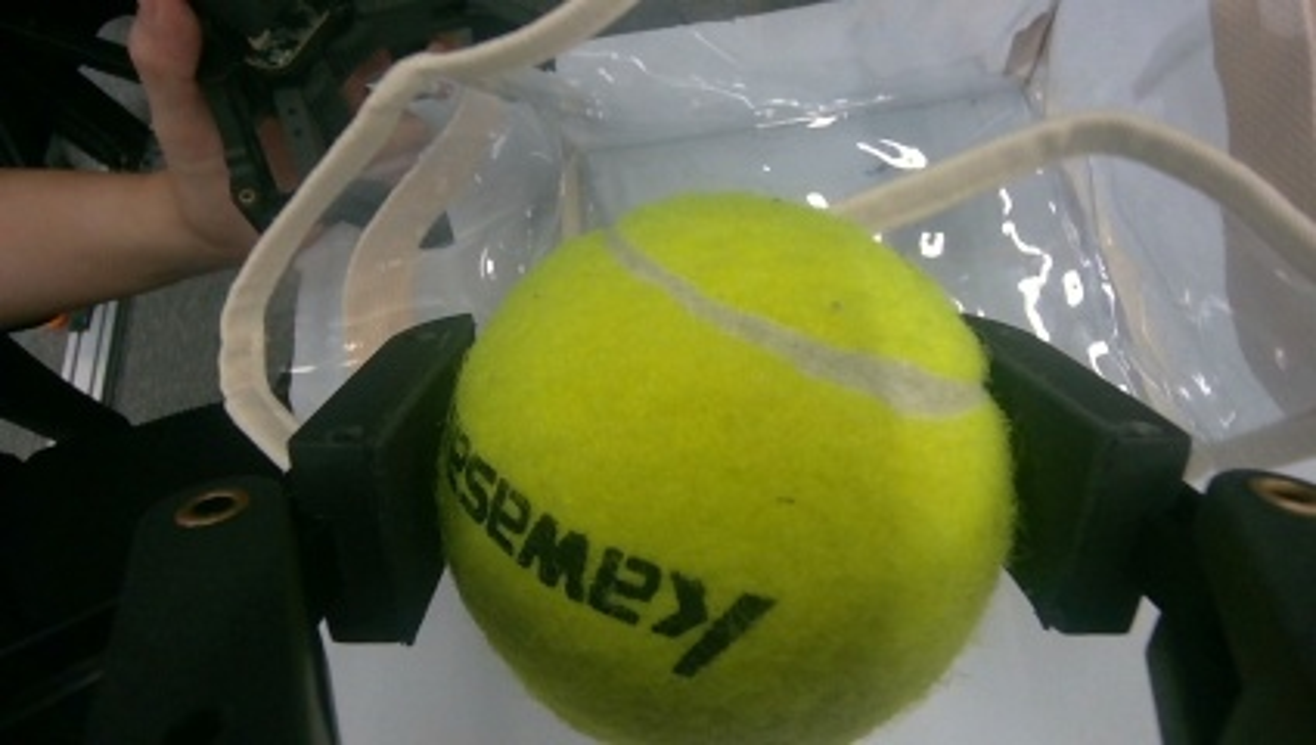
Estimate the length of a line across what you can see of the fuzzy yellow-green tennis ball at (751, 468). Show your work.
True span ~ 6.6 cm
Edge pixels: (442, 468), (1010, 468)
Span in pixels = 1010 - 442 = 568 px
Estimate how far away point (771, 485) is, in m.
0.066
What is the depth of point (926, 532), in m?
0.068
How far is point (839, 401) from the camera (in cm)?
6.9
